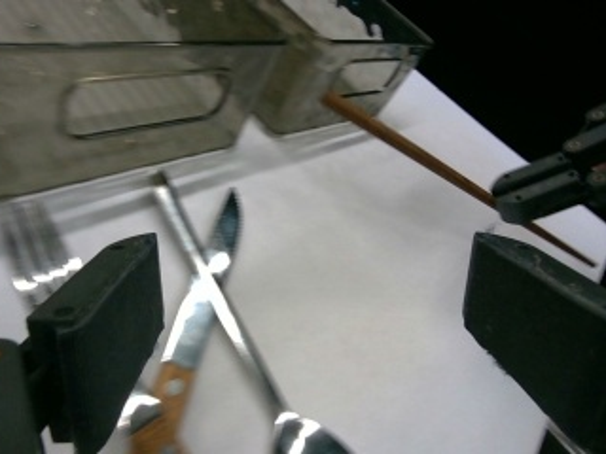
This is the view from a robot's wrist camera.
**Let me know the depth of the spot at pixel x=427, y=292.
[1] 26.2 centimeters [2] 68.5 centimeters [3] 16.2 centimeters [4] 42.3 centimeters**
1

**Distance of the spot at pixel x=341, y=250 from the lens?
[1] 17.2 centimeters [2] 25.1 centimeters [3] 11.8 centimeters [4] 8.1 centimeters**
2

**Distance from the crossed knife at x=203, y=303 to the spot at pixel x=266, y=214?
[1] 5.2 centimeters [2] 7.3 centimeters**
2

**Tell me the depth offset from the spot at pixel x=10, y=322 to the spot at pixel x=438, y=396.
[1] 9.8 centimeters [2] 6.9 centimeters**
2

